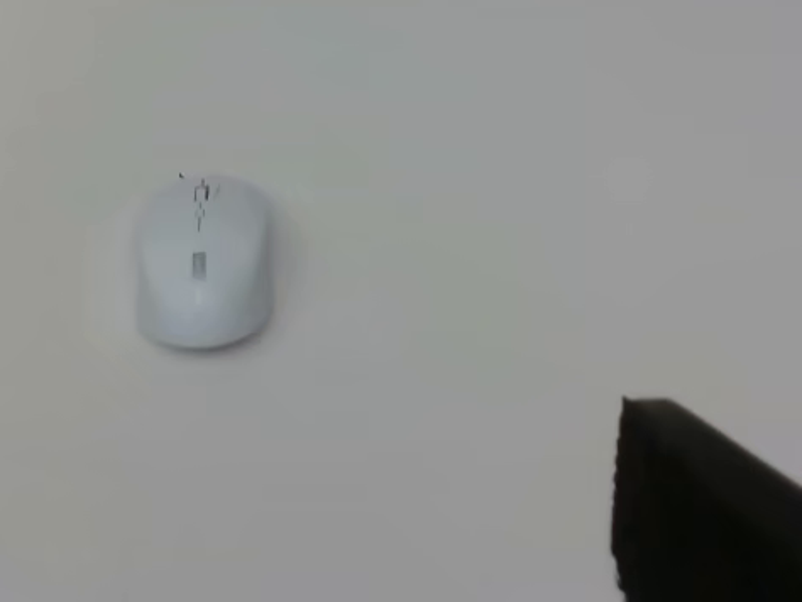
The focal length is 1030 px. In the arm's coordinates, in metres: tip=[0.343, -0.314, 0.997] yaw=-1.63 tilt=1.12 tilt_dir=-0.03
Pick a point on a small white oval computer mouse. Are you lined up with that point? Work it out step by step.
Small white oval computer mouse: at (202, 273)
Where the gripper would land if lowered straight down: below the image
Offset right in the image ~ -0.032 m
Offset up in the image ~ 0.205 m
Image right, in the arm's axes = (cos(yaw), sin(yaw)) = (cos(-1.63), sin(-1.63)) = (-0.059, -0.998)
Image up, in the arm's axes = (-sin(yaw), cos(yaw)) = (0.998, -0.059)
Move = offset right * image right + offset up * image up = -0.032 * (-0.059, -0.998) + 0.205 * (0.998, -0.059) = (0.206, 0.020) m
New position = tip + move = (0.343, -0.314) + (0.206, 0.020) = (0.549, -0.294) m
Distance to move = sqrt(0.206**2 + 0.020**2) = 0.207 m
Lined up (within 0.02 m)? 0.207 >= 0.02, so no
